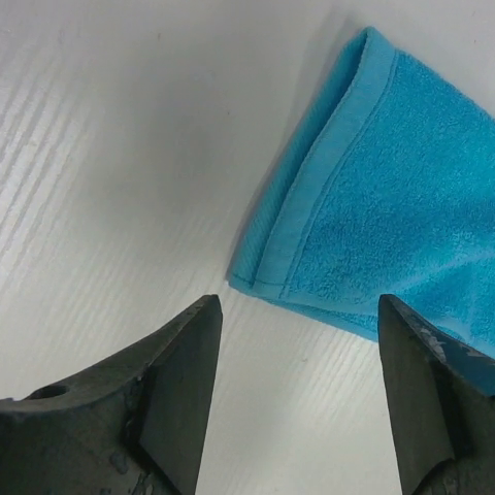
The blue towel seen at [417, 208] — how far ahead of the fingertips along the approach axis in inches? -> 3
Is the blue towel to your left, gripper-wise? Reply YES or NO. -> NO
